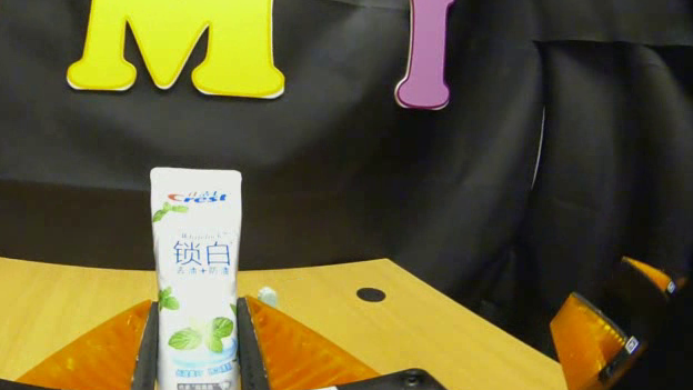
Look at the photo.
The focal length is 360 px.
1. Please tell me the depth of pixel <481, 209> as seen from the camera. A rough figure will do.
~81 centimeters.
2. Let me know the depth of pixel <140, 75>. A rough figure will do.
~43 centimeters.
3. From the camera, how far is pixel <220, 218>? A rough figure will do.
~12 centimeters.
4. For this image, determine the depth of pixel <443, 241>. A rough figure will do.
~80 centimeters.
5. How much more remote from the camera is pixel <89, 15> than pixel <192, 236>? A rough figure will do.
~24 centimeters.
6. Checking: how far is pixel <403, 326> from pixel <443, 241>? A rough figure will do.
~34 centimeters.
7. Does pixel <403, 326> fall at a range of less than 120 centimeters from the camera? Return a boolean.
True
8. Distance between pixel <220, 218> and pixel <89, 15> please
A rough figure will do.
~51 centimeters.
